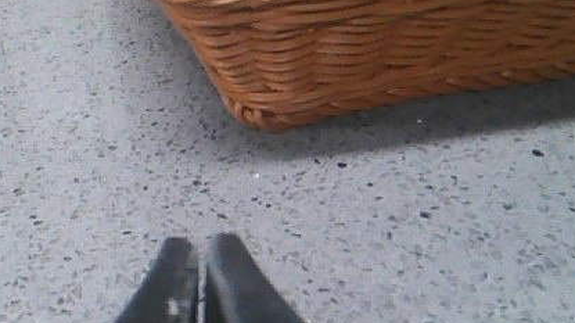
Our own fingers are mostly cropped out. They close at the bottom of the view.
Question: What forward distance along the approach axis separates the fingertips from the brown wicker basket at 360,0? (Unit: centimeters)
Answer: 7.4

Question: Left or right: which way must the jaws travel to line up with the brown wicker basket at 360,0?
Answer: right

